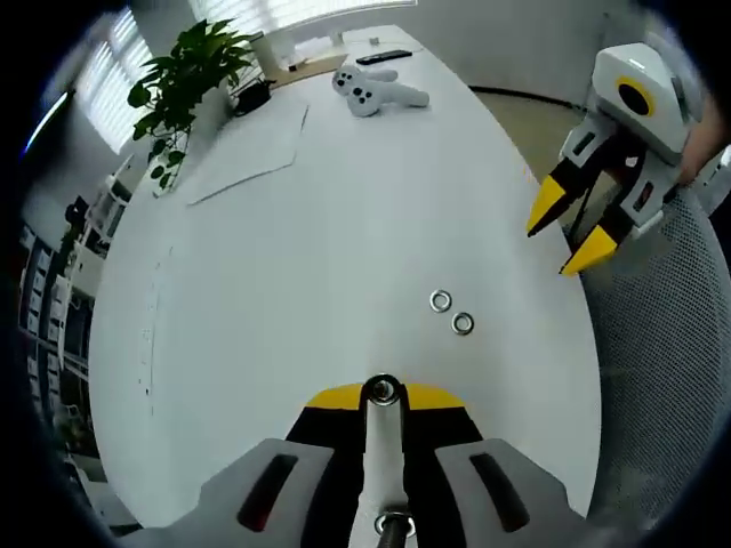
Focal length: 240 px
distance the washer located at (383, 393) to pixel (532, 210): 0.167 m.
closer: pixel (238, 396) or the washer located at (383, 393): The washer located at (383, 393).
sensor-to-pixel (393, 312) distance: 0.210 m.
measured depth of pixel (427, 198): 0.251 m.
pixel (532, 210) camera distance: 0.154 m.
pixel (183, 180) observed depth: 0.405 m.
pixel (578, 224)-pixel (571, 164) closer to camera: Pixel (571, 164).
